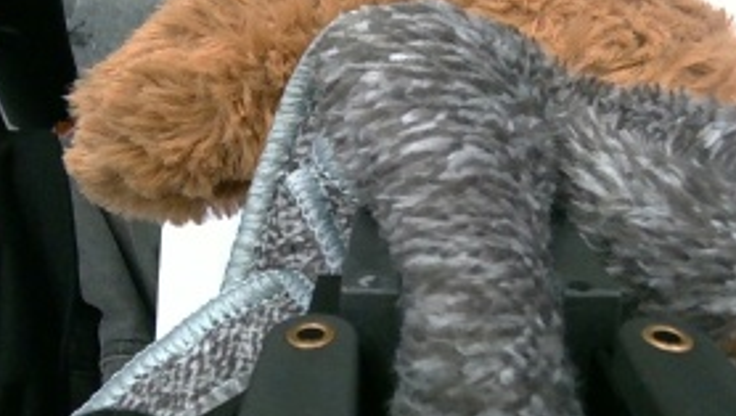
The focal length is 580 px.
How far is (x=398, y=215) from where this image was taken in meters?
0.08

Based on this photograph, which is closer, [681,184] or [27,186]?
[681,184]

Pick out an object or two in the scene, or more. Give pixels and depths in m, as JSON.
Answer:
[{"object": "grey cloth", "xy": [459, 123], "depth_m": 0.082}]

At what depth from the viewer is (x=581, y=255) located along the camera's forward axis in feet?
0.27

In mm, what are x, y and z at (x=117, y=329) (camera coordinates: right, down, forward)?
(-129, 63, 305)

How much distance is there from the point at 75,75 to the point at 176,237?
0.32 metres

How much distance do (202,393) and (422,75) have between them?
2.23 inches

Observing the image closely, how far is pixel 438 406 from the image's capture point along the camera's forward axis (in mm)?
65

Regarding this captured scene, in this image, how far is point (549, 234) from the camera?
0.08m

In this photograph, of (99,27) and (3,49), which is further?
(99,27)

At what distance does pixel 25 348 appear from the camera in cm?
27.2

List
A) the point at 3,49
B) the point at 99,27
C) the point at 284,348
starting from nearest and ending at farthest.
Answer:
the point at 284,348, the point at 3,49, the point at 99,27

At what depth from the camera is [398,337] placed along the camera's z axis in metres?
0.07

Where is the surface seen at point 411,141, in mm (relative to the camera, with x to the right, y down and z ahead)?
(6, -9, 80)

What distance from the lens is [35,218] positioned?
1.058 feet

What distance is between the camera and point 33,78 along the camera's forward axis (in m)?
0.45

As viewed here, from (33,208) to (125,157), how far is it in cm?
25.8

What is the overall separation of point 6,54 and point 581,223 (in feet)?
1.53
